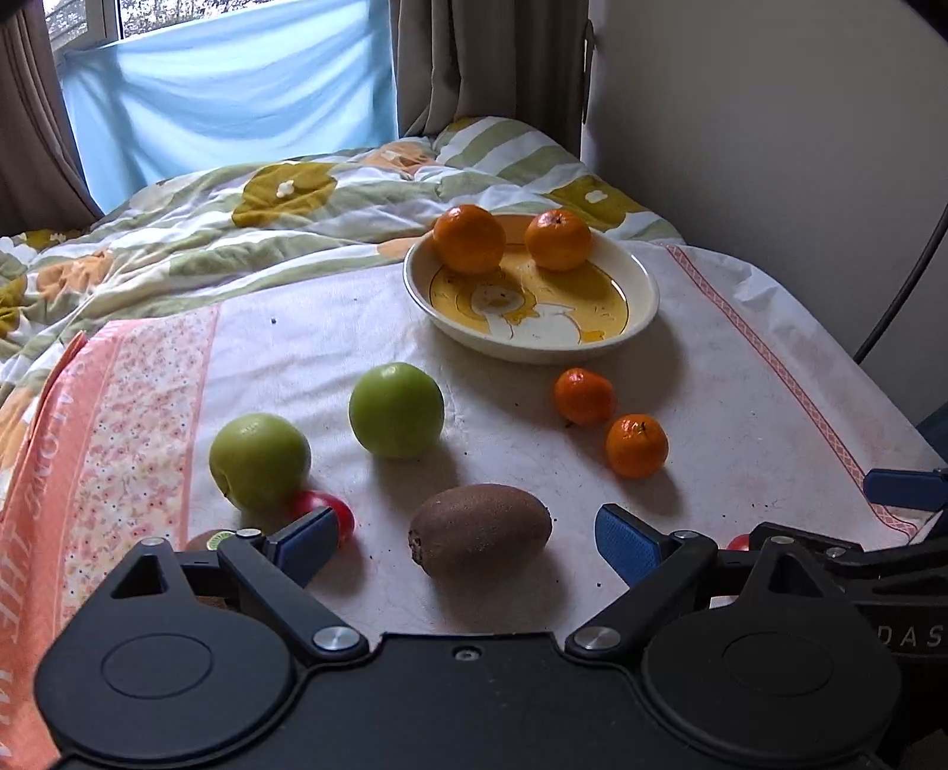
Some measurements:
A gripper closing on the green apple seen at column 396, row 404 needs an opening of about 5 centimeters.
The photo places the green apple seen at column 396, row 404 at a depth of 23 centimeters.
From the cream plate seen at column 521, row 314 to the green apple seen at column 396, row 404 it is 15 centimeters.
